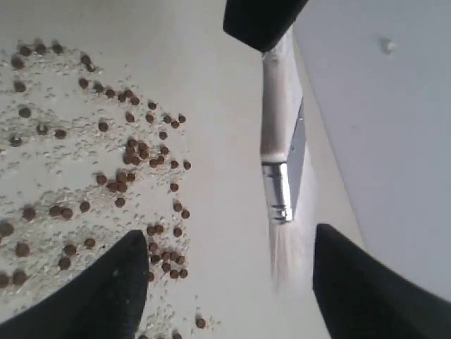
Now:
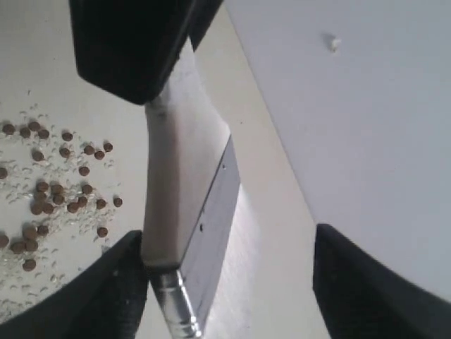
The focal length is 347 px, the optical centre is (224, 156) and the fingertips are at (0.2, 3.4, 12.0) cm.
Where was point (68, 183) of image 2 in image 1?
[150, 144]
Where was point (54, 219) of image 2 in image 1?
[139, 170]
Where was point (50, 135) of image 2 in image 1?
[139, 103]
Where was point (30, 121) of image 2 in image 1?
[126, 89]
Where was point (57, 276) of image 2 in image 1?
[139, 215]
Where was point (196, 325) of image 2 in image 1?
[288, 210]
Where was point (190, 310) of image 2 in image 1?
[284, 197]
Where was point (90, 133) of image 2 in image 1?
[170, 106]
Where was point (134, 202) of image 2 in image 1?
[199, 168]
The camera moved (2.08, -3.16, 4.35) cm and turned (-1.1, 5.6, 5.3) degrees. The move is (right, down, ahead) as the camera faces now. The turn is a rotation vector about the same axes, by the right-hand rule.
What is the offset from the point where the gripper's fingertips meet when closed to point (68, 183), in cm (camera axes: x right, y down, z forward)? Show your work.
Match in image 1: (150, 144)
Lens distortion: small
Corrected for the turn = (150, 144) rotated by (1.1, -5.6, -5.3) degrees = (113, 146)
Parallax in x = 113 - 68 = 45 px
Pixels from centre = 113 - 224 = -111 px
Depth = (focal length * move right - pixels from centre * move ahead) / parallax = (347 * 2.08 - (-111) * 4.35) / 45 = (721.76 - (-482.85)) / 45 = 1204.61 / 45 = 26.8 cm
Right of the camera = (x - centre x) * depth / focal length = (68 - 224) * 26.8 / 347 = -12.0 cm
Down from the camera = (y - centre y) * depth / focal length = (183 - 156) * 26.8 / 347 = 2.1 cm
From the fingertips = (right, down, depth) - fingertips = (-12.0, 2.1, 26.8) - (0.2, 3.4, 12.0) = (-12.2, -1.3, 14.8) cm
Between the fingers? no
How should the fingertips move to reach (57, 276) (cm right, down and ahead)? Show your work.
Match in image 1: (139, 215)
Lens distortion: small
Corrected for the turn = (139, 215) rotated by (1.1, -5.6, -5.3) degrees = (108, 219)
Parallax in y = 219 - 276 = -57 px
Pixels from centre = 219 - 156 = 63 px
Depth = (focal length * move down - pixels from centre * move ahead) / parallax = (347 * (-3.16) - 63 * 4.35) / (-57) = (-1096.52 - 274.05) / (-57) = -1370.57 / (-57) = 24.0 cm
Right of the camera ≈ -11.4 cm
Down from the camera ≈ 8.2 cm
From the fingertips = (right, down, depth) - fingertips = (-11.4, 8.2, 24.0) - (0.2, 3.4, 12.0) = (-11.6, 4.8, 12.0) cm
Between the fingers? no
